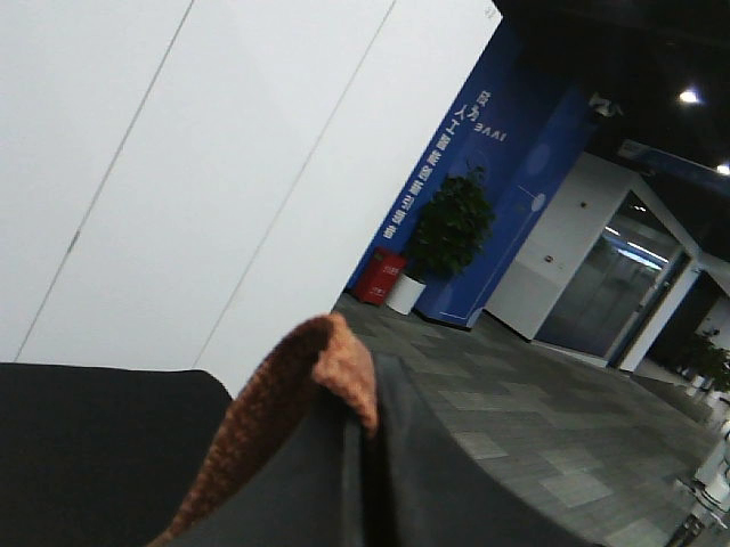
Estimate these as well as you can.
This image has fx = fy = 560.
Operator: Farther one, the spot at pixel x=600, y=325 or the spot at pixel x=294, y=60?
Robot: spot at pixel x=600, y=325
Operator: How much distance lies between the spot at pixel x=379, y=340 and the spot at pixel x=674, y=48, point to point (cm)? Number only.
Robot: 320
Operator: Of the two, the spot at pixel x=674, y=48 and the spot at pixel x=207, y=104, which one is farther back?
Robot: spot at pixel x=674, y=48
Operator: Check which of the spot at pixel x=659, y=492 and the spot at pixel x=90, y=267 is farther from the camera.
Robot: spot at pixel x=659, y=492
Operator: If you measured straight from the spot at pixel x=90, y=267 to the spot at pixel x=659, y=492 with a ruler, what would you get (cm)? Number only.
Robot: 443
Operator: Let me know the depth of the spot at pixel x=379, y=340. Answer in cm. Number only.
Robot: 434
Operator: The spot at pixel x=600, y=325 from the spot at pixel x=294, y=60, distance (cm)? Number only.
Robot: 712
